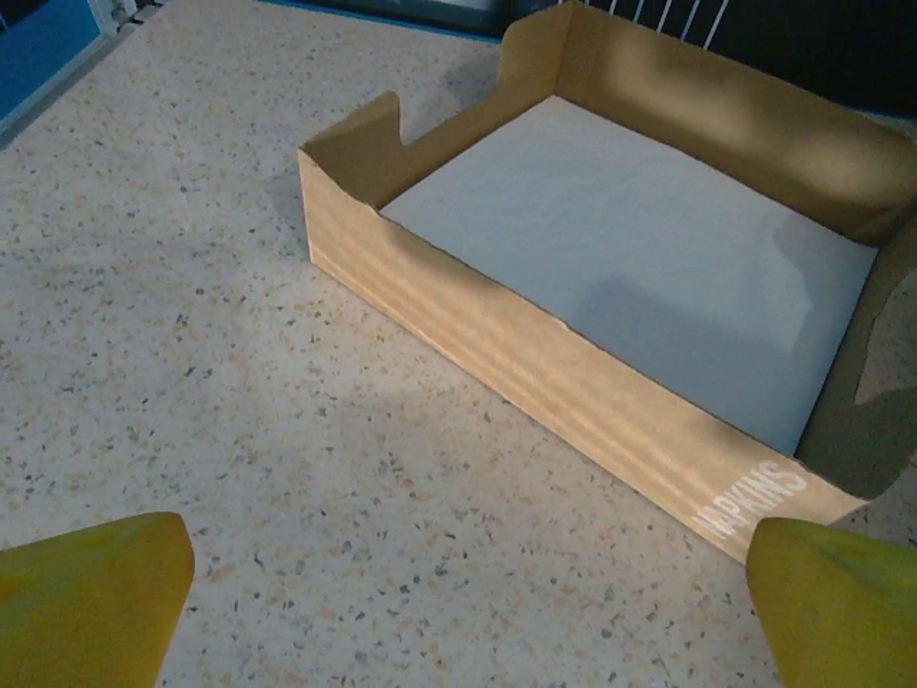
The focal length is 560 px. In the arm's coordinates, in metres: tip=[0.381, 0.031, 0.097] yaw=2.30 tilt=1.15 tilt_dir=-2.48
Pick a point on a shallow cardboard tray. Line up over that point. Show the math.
Shallow cardboard tray: pixel (794, 146)
Going straight down, the gripper lands at: (425, 647)
Offset right in the picture ≈ 0.169 m
Offset up in the picture ≈ 0.218 m
Picture right, in the arm's axes = (cos(yaw), sin(yaw)) = (cos(2.30), sin(2.30)) = (-0.666, 0.746)
Picture up, in the arm's axes = (-sin(yaw), cos(yaw)) = (-0.746, -0.666)
Move = offset right * picture right + offset up * picture up = 0.169 * (-0.666, 0.746) + 0.218 * (-0.746, -0.666) = (-0.275, -0.019) m
New position = tip + move = (0.381, 0.031) + (-0.275, -0.019) = (0.106, 0.012) m
Length of the move = sqrt((-0.275)^2 + (-0.019)^2) = 0.276 m
Lined up to begin with (within 0.02 m)? 0.276 >= 0.02, so no
